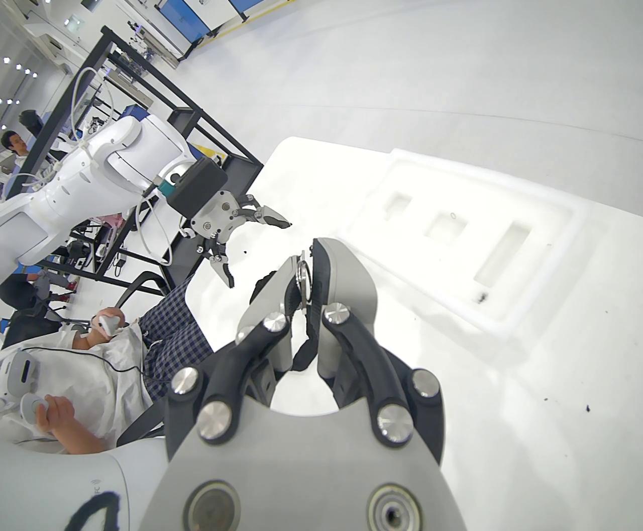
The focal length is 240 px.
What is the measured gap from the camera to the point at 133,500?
31.1cm

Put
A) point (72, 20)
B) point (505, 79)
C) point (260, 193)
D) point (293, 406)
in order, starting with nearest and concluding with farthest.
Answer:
point (293, 406), point (260, 193), point (505, 79), point (72, 20)

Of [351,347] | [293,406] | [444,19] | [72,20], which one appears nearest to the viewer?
[351,347]

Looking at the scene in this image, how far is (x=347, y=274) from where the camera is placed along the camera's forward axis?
9.7cm

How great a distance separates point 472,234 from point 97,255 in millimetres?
1367

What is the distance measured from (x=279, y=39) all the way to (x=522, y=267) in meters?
3.429

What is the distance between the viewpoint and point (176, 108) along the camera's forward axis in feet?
3.483

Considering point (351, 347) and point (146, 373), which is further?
point (146, 373)

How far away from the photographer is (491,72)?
1093 millimetres

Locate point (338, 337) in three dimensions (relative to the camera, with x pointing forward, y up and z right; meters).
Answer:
(0.080, -0.027, 0.009)

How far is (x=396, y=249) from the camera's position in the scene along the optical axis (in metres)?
0.395

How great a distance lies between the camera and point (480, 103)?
1.075 m

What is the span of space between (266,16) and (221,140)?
7.436 feet

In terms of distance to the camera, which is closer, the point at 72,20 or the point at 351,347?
the point at 351,347

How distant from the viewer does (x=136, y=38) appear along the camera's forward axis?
168.65 inches

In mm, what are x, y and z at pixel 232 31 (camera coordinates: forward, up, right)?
(3757, 3727, -1321)

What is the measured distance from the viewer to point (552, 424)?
0.246 m

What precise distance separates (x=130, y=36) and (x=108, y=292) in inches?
199.77

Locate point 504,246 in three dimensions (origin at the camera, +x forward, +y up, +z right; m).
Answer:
(0.314, 0.014, 0.262)

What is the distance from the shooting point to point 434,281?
0.346m

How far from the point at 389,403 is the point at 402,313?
0.352 m

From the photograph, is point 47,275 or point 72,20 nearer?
point 47,275

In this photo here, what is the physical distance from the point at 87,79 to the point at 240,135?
1.658m
